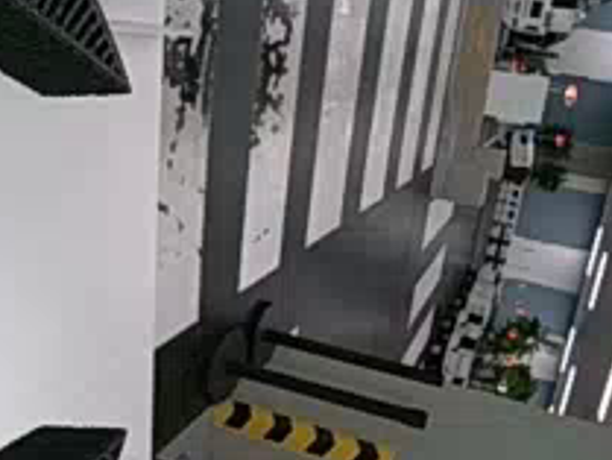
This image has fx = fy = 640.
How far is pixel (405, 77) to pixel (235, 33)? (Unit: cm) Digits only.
249.9

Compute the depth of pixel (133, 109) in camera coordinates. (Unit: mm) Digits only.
601

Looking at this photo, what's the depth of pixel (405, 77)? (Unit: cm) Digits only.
452.9

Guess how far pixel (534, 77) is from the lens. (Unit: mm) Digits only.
8172

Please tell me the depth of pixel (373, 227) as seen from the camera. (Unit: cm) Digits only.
466.5

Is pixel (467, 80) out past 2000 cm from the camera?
Nope.

